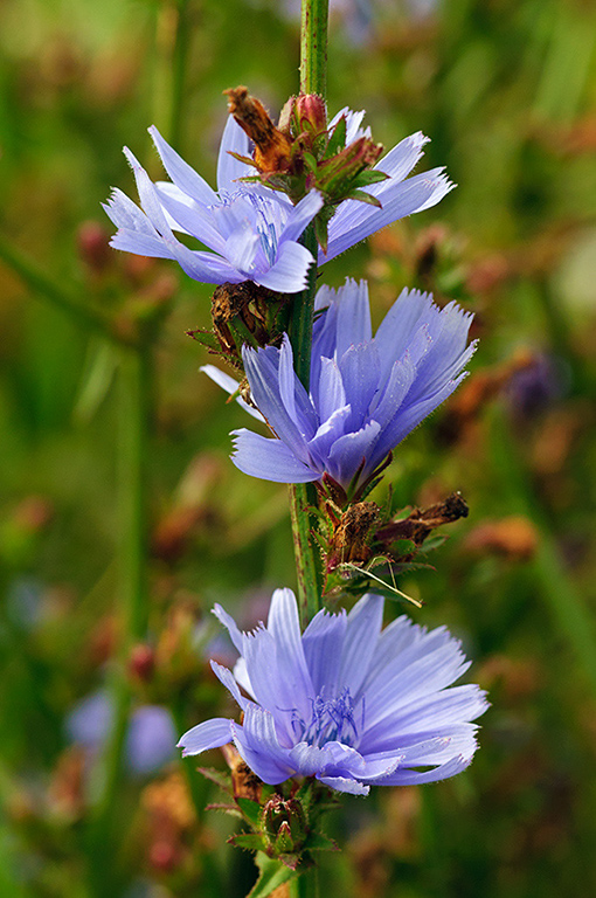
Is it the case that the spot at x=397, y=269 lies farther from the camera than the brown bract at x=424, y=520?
yes

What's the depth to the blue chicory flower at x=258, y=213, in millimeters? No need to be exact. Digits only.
171

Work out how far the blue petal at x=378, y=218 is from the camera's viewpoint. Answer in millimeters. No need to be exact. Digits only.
167

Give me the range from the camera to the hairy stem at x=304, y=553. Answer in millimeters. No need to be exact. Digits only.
173

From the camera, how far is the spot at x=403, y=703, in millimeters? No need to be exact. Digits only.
174

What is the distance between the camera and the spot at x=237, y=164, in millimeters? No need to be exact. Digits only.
180

